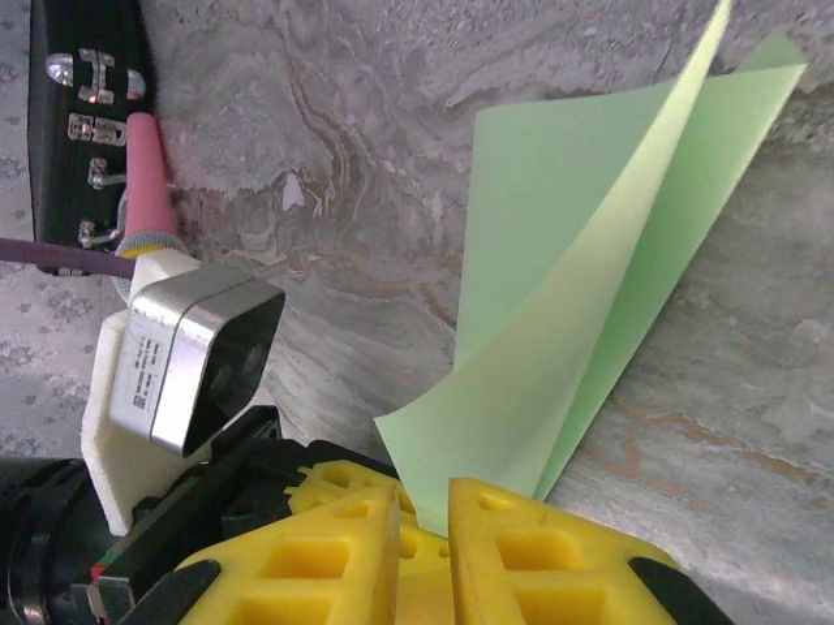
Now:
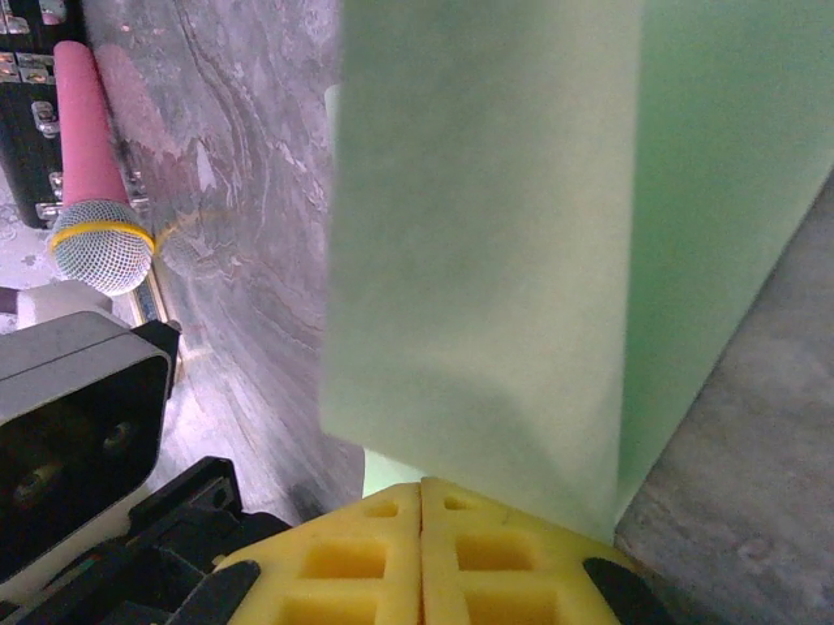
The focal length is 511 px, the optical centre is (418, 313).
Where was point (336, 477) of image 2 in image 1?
[398, 400]
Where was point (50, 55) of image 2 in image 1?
[123, 122]
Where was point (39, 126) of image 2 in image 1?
[91, 179]
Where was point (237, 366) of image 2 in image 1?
[291, 350]
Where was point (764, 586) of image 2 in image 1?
[685, 309]
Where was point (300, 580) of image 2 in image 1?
on the gripper
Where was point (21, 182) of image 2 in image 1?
[53, 228]
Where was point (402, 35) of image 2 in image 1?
[493, 89]
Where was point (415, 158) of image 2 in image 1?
[496, 151]
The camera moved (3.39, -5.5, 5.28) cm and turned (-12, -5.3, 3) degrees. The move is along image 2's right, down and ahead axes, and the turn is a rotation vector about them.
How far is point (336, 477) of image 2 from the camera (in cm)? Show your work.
Match in image 1: (398, 400)
Lens distortion: small
Corrected for the turn = (398, 400) rotated by (12, 5.3, -3) degrees = (447, 292)
Disparity in y = 292 − 477 = -185 px
Pixels from centre = 292 − 313 = -21 px
Depth = (focal length × move down − pixels from centre × move ahead) / disparity = (511 × (-5.5) − (-21) × 5.28) / (-185) = (-2810.5 − (-110.88)) / (-185) = -2699.62 / (-185) = 14.6 cm
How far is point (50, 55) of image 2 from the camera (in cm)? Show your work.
Match in image 1: (123, 122)
Lens distortion: small
Corrected for the turn = (123, 122) rotated by (12, 5.3, -3) degrees = (144, 18)
Disparity in x = 144 − 50 = 94 px
Pixels from centre = 144 − 418 = -274 px
Depth = (focal length × move right − pixels from centre × move ahead) / disparity = (511 × 3.39 − (-274) × 5.28) / 94 = (1732.29 − (-1446.72)) / 94 = 3179.01 / 94 = 33.8 cm
